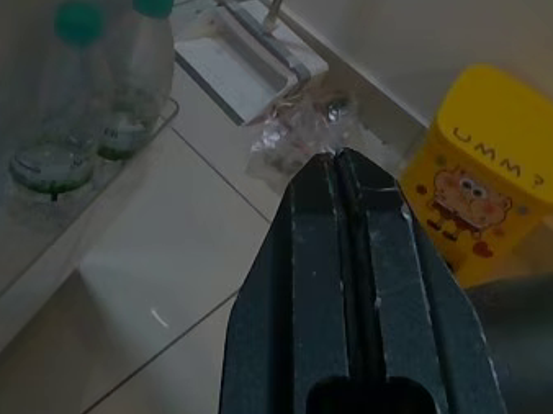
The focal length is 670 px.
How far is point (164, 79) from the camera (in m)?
0.448
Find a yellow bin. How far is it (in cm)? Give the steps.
Location: (503, 159)
Edge pixels: (426, 139), (542, 217)
Size in pixels = √((542 − 426)² + (217 − 139)²) = 140 px
Actual size ≈ 17.3 cm
Distance from the camera = focal length × actual size ÷ size in pixels = 670 × 17.3 ÷ 140 = 82.8 cm
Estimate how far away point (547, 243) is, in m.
0.953
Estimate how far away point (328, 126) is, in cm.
98.2
